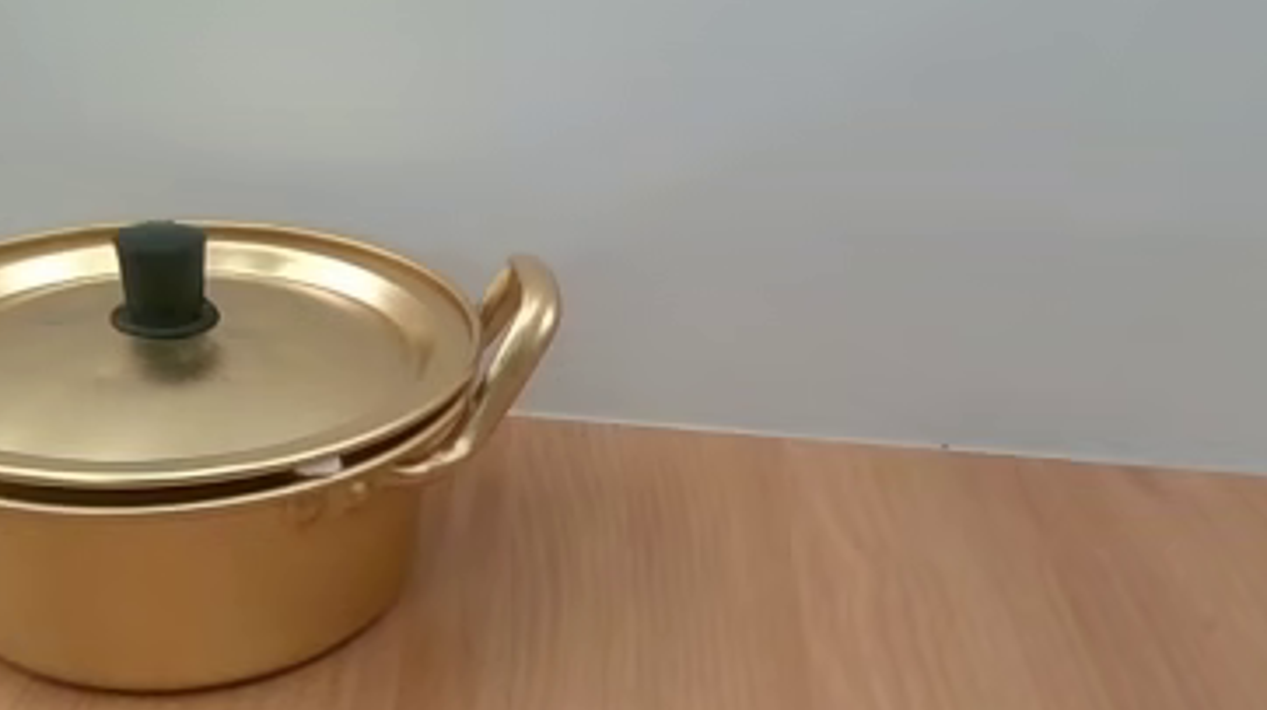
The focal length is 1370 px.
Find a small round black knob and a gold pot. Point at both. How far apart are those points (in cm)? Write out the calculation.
Small round black knob: pixel (159, 257), depth: about 34.8 cm
Gold pot: pixel (159, 438), depth: about 31.5 cm
Difference in the image plane: about 4.9 cm
Depth difference = 34.8 - 31.5 = 3.3 cm
Straight-line distance = sqrt(difference in the image plane^2 + depth difference^2) = sqrt(4.9^2 + 3.3^2) = 5.9 cm
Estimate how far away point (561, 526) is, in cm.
43.9
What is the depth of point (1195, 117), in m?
0.444
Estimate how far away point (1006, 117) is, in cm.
44.5
